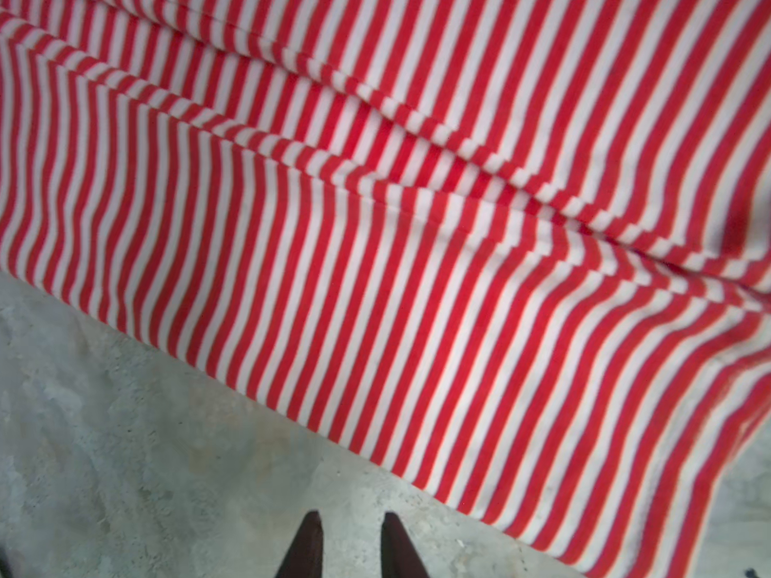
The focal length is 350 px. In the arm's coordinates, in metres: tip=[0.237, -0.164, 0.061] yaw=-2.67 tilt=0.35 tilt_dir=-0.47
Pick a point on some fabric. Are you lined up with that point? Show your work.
Fabric: at (489, 229)
Where the gripper would land: (378, 428)
Offset right in the image ≈ 0.037 m
Offset up in the image ≈ 0.072 m
Image right, in the arm's axes = (cos(yaw), sin(yaw)) = (cos(-2.67), sin(-2.67)) = (-0.891, -0.454)
Image up, in the arm's axes = (-sin(yaw), cos(yaw)) = (0.454, -0.891)
Move = offset right × image right + offset up × image up = 0.037 × (-0.891, -0.454) + 0.072 × (0.454, -0.891) = (0.000, -0.081) m
Goal = tip + move = (0.237, -0.164) + (0.000, -0.081) = (0.237, -0.245) m
Distance to move = √(0.000² + (-0.081)²) = 0.081 m
Lined up (within 0.02 m)? 0.081 ≥ 0.02, so no
